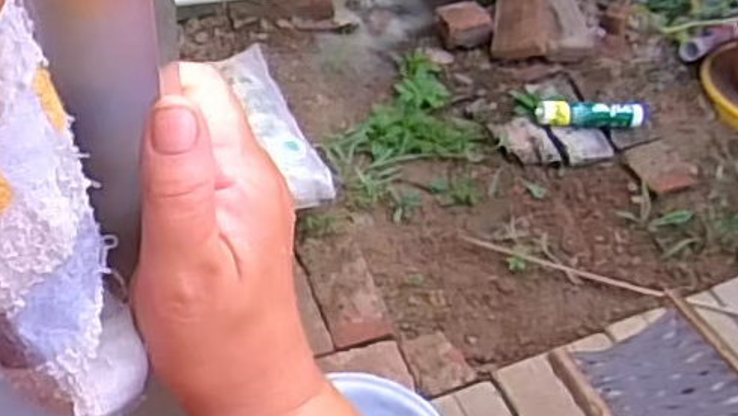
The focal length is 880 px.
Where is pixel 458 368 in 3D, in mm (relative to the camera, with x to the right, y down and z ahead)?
(142, 255, 1415)

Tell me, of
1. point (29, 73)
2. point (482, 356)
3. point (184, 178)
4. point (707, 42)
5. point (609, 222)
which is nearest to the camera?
point (29, 73)

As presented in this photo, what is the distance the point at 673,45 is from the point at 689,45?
34 millimetres

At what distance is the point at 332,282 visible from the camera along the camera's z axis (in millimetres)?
1505

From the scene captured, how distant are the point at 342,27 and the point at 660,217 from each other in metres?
0.766

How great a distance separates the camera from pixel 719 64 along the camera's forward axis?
6.102ft

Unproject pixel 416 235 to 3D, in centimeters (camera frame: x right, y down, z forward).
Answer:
(8.5, 5.0, 159.0)

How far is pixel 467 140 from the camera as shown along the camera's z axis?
1707mm

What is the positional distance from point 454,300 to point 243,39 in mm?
746

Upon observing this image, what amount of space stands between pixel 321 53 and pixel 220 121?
1.574 m

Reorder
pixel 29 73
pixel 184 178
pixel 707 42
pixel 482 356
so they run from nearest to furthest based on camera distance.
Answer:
pixel 29 73 → pixel 184 178 → pixel 482 356 → pixel 707 42

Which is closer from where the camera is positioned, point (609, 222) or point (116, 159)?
point (116, 159)

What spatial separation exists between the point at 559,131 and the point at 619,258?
0.283 m

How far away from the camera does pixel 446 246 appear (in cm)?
158.7

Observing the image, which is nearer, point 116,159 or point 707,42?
point 116,159

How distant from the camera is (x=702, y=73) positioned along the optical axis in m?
1.878

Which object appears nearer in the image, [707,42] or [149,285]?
[149,285]

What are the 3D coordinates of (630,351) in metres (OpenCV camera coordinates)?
(0.333, 0.183, 1.137)

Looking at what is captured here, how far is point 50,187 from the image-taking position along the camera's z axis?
9.61 inches

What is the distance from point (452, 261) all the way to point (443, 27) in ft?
1.825

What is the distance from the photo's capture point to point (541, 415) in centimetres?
140.4

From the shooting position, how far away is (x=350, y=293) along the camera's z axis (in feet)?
4.899

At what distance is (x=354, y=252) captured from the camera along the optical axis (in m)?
1.548
